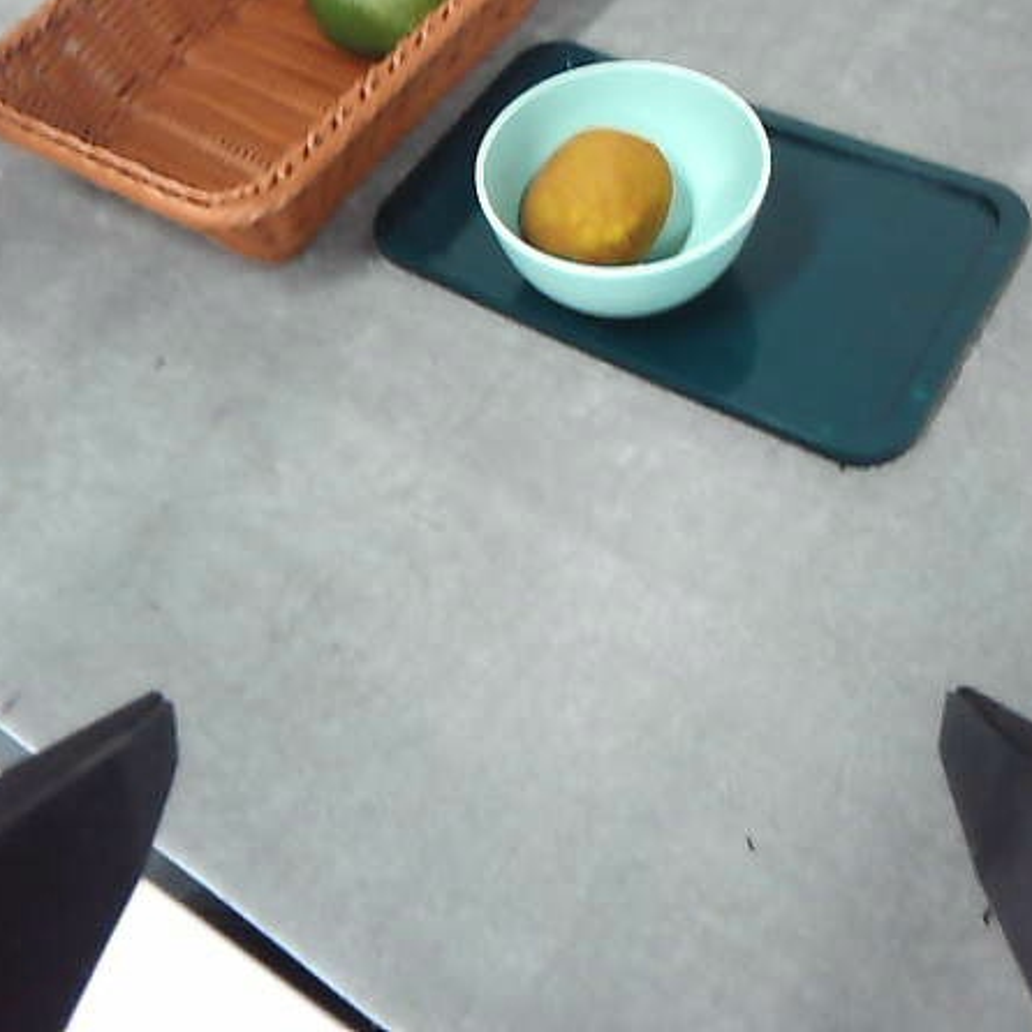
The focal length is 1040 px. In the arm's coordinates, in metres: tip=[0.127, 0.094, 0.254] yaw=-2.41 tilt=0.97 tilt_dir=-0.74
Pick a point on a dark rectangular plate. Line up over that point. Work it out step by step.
Dark rectangular plate: at (864, 295)
Where the gripper would land: (667, 1005)
Offset right in the image ~ 0.099 m
Offset up in the image ~ 0.272 m
Image right, in the arm's axes = (cos(yaw), sin(yaw)) = (cos(-2.41), sin(-2.41)) = (-0.744, -0.668)
Image up, in the arm's axes = (-sin(yaw), cos(yaw)) = (0.668, -0.744)
Move = offset right * image right + offset up * image up = 0.099 * (-0.744, -0.668) + 0.272 * (0.668, -0.744) = (0.108, -0.269) m
New position = tip + move = (0.127, 0.094) + (0.108, -0.269) = (0.235, -0.175) m
Length of the move = sqrt(0.108**2 + (-0.269)**2) = 0.290 m
Lined up already (within 0.02 m)? 0.290 >= 0.02, so no
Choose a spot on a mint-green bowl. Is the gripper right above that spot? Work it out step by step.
Mint-green bowl: at (713, 142)
Where the gripper would land: (667, 1005)
Offset right in the image ~ 0.040 m
Offset up in the image ~ 0.329 m
Image right, in the arm's axes = (cos(yaw), sin(yaw)) = (cos(-2.41), sin(-2.41)) = (-0.744, -0.668)
Image up, in the arm's axes = (-sin(yaw), cos(yaw)) = (0.668, -0.744)
Move = offset right * image right + offset up * image up = 0.040 * (-0.744, -0.668) + 0.329 * (0.668, -0.744) = (0.190, -0.271) m
New position = tip + move = (0.127, 0.094) + (0.190, -0.271) = (0.317, -0.177) m
Length of the move = sqrt(0.190**2 + (-0.271)**2) = 0.331 m
Lined up (within 0.02 m)? 0.331 >= 0.02, so no
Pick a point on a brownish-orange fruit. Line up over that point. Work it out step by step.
Brownish-orange fruit: at (598, 197)
Where the gripper would land: (667, 1005)
Offset right in the image ~ -0.010 m
Offset up in the image ~ 0.291 m
Image right, in the arm's axes = (cos(yaw), sin(yaw)) = (cos(-2.41), sin(-2.41)) = (-0.744, -0.668)
Image up, in the arm's axes = (-sin(yaw), cos(yaw)) = (0.668, -0.744)
Move = offset right * image right + offset up * image up = -0.010 * (-0.744, -0.668) + 0.291 * (0.668, -0.744) = (0.202, -0.210) m
New position = tip + move = (0.127, 0.094) + (0.202, -0.210) = (0.329, -0.116) m
Length of the move = sqrt(0.202**2 + (-0.210)**2) = 0.291 m
Lined up already (within 0.02 m)? 0.291 >= 0.02, so no
